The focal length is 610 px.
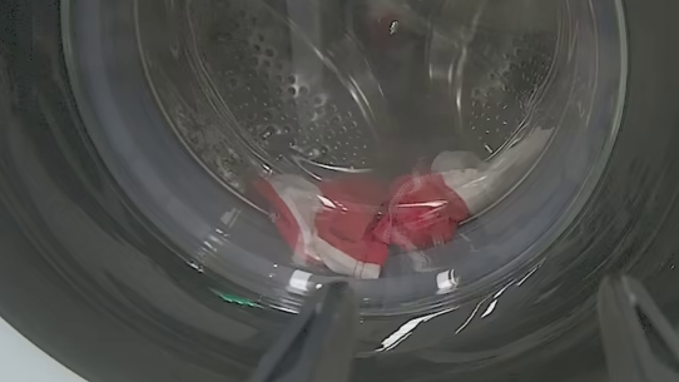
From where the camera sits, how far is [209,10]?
0.409 m

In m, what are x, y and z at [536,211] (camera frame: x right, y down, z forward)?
(0.132, 0.013, 0.400)

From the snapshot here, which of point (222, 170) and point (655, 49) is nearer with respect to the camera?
point (655, 49)

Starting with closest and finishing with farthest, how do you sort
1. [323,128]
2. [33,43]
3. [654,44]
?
[654,44]
[33,43]
[323,128]

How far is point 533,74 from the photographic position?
38.3 cm

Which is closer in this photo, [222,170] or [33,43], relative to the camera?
[33,43]

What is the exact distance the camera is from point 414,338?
0.397 metres

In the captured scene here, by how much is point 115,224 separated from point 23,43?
106 millimetres

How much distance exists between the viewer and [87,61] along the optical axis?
382 mm

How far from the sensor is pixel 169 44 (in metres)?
0.419

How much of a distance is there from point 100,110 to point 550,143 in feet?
0.891

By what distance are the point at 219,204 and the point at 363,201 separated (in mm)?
100

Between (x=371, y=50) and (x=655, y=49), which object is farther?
(x=371, y=50)

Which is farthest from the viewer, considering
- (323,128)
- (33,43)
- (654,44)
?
(323,128)

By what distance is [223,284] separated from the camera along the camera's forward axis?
1.367ft

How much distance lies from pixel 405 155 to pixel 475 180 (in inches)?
2.21

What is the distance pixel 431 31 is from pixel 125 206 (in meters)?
0.212

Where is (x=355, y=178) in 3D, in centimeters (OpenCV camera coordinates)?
(1.3, -0.9, 47.1)

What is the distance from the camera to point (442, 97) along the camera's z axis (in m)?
0.426

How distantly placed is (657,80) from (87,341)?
14.18 inches

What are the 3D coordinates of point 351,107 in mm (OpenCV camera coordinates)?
(10, -59, 450)

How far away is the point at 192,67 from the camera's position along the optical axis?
0.434m

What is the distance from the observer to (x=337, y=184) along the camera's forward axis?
47.5cm
